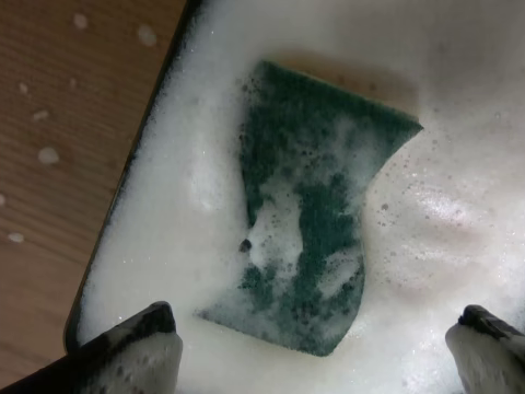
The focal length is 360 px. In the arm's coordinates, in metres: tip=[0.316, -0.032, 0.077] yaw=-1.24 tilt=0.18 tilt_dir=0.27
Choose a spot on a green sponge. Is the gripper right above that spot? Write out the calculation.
Green sponge: pixel (309, 208)
Spot straight below the gripper: (313, 235)
Gap right in the image ≈ -0.001 m
Gap up in the image ≈ 0.012 m
Image right, in the arm's axes = (cos(yaw), sin(yaw)) = (cos(-1.24), sin(-1.24)) = (0.325, -0.946)
Image up, in the arm's axes = (-sin(yaw), cos(yaw)) = (0.946, 0.325)
Move = gap right × image right + gap up × image up = -0.001 × (0.325, -0.946) + 0.012 × (0.946, 0.325) = (0.011, 0.005) m
Target = tip + move = (0.316, -0.032) + (0.011, 0.005) = (0.327, -0.027) m
Length of the move = √(0.011² + 0.005²) = 0.012 m
Lined up (within 0.02 m)? 0.012 < 0.02, so yes
